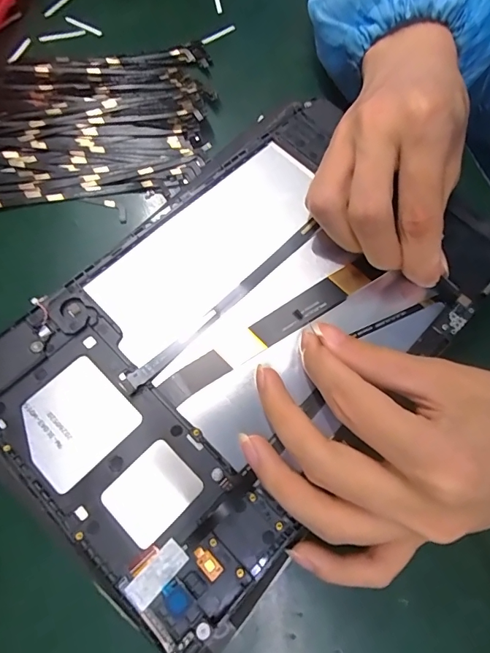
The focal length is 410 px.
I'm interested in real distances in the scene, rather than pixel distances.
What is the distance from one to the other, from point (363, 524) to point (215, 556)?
0.057 metres

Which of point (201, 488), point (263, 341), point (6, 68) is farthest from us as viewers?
point (6, 68)

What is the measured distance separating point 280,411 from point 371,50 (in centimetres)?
20.3

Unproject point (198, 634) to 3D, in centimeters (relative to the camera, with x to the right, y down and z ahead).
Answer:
(-1.6, 10.8, 15.1)

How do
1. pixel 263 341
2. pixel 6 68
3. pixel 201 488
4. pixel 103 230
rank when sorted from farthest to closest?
1. pixel 6 68
2. pixel 103 230
3. pixel 263 341
4. pixel 201 488

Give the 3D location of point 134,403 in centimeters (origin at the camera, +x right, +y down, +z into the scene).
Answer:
(-4.7, 3.3, 18.3)

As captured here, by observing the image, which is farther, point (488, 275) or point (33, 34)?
point (33, 34)

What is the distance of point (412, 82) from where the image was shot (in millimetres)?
173

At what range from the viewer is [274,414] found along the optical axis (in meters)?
0.165

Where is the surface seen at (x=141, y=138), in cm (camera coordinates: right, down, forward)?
(-6.3, -11.7, 25.8)

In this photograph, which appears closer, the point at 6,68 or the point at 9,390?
the point at 9,390

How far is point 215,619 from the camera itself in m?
0.155

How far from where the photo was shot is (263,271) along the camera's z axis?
0.670 feet

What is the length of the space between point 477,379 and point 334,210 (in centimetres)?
9.2

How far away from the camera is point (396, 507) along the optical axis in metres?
0.140

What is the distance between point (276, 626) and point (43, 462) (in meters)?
0.117

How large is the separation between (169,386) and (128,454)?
0.031 meters

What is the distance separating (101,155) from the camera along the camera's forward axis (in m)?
0.256

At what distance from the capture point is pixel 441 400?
0.155 m

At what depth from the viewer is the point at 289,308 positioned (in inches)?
7.71

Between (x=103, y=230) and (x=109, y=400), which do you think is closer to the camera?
(x=109, y=400)

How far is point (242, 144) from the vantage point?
0.234 m

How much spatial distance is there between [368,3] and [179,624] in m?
0.302
